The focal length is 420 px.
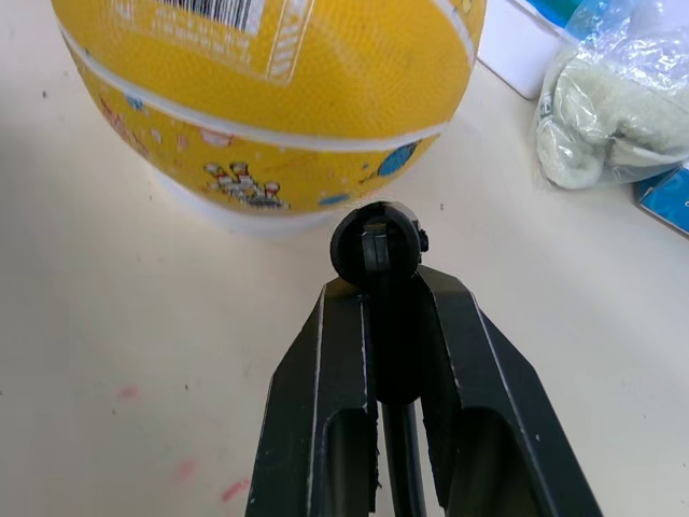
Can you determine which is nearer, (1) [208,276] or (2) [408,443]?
(2) [408,443]

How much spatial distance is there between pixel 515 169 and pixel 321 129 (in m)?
0.23

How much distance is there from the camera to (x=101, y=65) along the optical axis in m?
0.12

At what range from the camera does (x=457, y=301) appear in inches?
2.98

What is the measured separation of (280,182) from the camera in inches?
5.64

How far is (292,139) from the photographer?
0.404ft

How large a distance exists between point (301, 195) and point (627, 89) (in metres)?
0.26

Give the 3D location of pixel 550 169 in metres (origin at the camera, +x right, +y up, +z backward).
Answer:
(0.152, 0.062, -0.311)

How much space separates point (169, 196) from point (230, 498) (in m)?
0.14

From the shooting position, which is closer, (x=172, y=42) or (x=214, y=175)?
(x=172, y=42)

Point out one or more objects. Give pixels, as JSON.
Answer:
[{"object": "needle", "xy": [375, 243]}]

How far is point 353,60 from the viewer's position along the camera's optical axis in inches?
4.28

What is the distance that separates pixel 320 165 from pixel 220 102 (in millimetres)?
36

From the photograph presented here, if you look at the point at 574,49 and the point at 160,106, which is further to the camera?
the point at 574,49

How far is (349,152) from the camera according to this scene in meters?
0.13

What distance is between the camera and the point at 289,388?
2.51 inches

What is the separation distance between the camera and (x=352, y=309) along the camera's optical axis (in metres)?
0.08

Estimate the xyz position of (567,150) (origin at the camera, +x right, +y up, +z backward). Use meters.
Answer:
(0.163, 0.076, -0.307)
